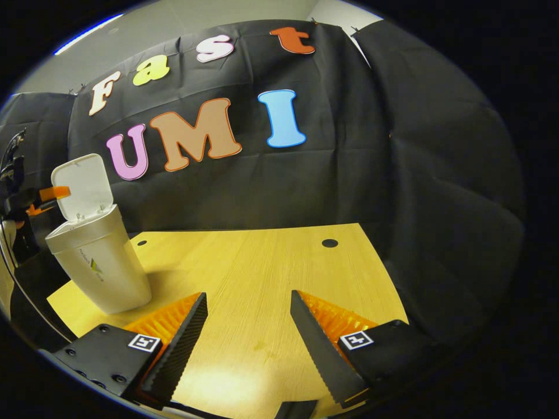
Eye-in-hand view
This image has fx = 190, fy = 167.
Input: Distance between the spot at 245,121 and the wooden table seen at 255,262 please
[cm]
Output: 58.1 cm
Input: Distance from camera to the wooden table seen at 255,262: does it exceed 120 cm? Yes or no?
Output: no
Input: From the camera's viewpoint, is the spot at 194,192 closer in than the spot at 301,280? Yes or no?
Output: no
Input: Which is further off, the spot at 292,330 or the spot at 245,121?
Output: the spot at 245,121
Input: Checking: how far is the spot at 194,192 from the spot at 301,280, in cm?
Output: 59.4 cm
